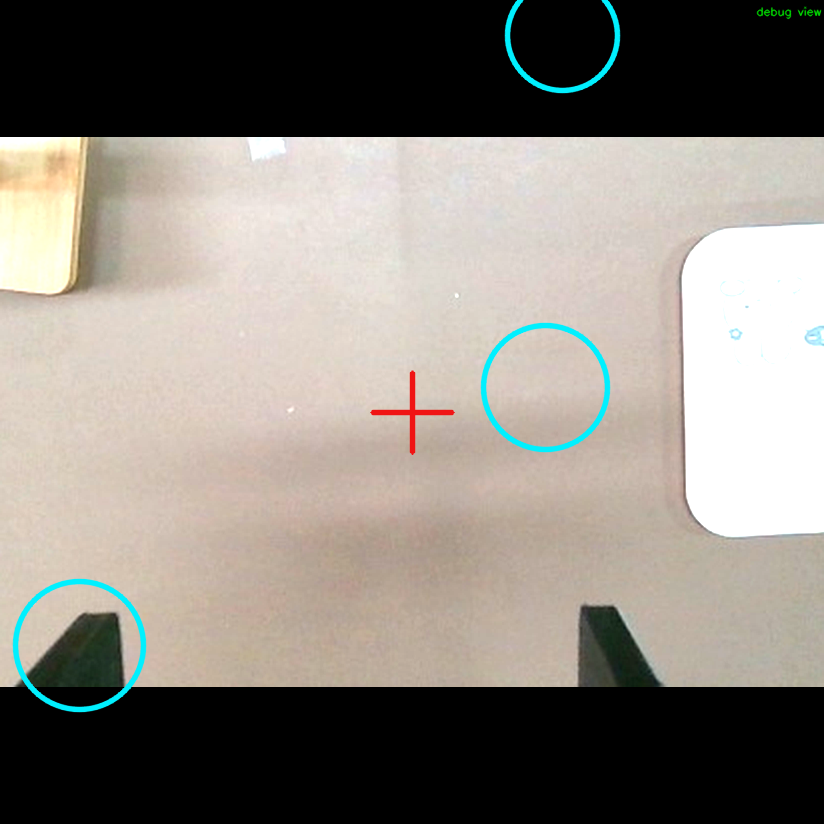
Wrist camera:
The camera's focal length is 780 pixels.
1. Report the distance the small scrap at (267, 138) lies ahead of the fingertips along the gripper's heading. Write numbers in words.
fifteen inches
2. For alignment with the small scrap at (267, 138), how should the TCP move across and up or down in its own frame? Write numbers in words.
left: three inches and up: six inches
